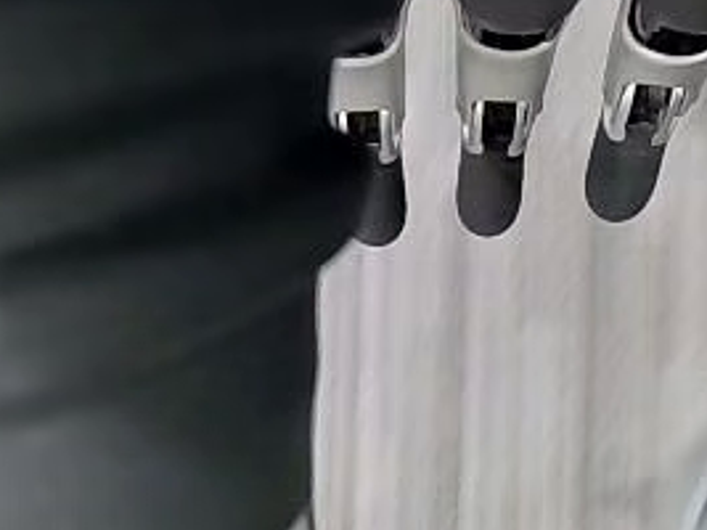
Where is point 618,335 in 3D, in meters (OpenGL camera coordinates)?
(0.195, -0.052, -0.571)

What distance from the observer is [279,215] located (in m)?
0.051

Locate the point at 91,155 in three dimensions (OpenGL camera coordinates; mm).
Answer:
(-14, 6, -44)

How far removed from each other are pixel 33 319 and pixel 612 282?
1.867 feet

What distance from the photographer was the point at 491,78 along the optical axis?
15.5cm

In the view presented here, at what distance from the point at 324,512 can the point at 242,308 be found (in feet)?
2.227

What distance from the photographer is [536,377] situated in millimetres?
603

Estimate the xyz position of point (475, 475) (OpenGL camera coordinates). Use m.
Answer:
(0.098, -0.169, -0.626)

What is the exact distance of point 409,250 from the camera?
2.161 ft

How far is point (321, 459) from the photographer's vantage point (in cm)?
69.8

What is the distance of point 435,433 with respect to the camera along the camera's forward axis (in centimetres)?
64.4

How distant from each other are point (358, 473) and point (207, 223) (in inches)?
25.86

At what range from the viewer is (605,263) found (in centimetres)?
57.7

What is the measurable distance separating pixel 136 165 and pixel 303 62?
1.2 cm

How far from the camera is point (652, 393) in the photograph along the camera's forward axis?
1.830 feet

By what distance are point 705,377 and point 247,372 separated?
0.554m

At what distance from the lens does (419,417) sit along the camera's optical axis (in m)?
0.651
